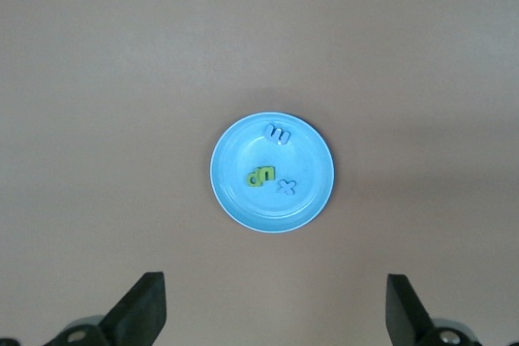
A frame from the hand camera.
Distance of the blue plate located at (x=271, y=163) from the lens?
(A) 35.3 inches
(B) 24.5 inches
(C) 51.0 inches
B
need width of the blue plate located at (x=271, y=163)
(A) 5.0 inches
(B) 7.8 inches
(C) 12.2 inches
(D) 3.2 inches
B
